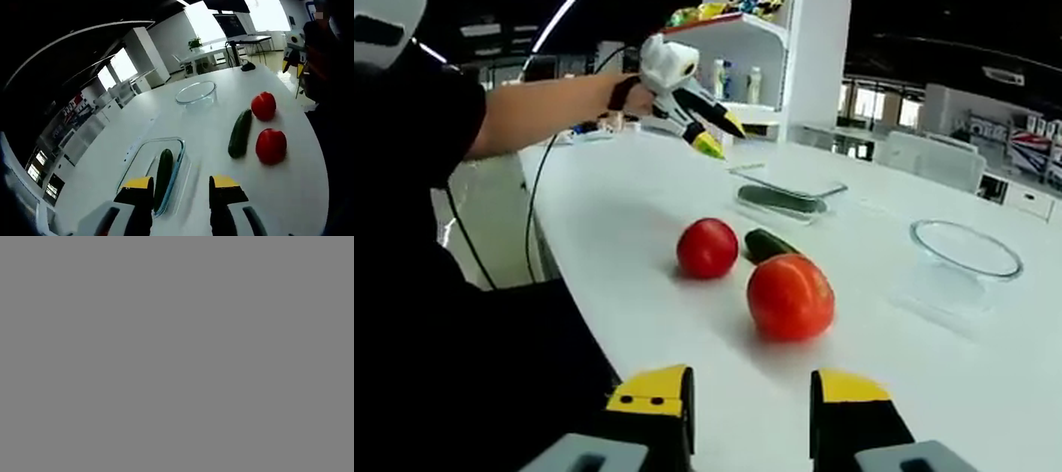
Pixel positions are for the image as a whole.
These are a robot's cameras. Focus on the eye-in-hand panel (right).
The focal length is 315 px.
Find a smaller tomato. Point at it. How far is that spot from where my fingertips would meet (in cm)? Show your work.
Where the fingertips would meet: pixel (781, 347), depth ≈ 12.8 cm
Smaller tomato: pixel (706, 248), depth ≈ 33.5 cm
Ahead = object depth - fingertip depth = 33.5 - 12.8 = 20.7 cm
Right of the fingertips ≈ -6.4 cm
Down from the fingertips ≈ -2.3 cm
Distance = sqrt(ahead^2 + right^2 + down^2) = sqrt(20.7^2 + (-6.4)^2 + (-2.3)^2) = 21.8 cm
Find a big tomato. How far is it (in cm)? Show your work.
Location: (790, 296)
Edge pixels: (790, 252), (790, 343)
Apparent span = 343 - 252 = 91 px
True span ≈ 7.5 cm
Distance from the camera = focal length * true span / apparent span = 315 * 7.5 / 91 = 26.0 cm
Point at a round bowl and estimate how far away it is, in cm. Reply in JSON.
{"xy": [965, 251], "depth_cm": 40.9}
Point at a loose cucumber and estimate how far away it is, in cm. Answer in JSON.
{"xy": [768, 244], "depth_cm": 38.6}
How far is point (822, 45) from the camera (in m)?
3.192
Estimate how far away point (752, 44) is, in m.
1.362
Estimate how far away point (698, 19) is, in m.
1.264
